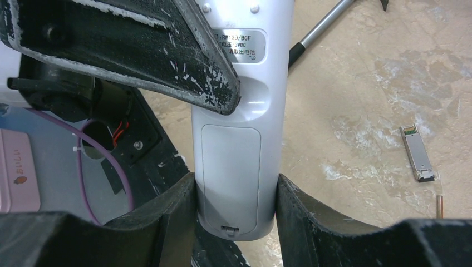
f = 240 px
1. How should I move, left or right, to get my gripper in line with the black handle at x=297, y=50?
right
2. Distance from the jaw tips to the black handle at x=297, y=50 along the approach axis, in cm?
20.0
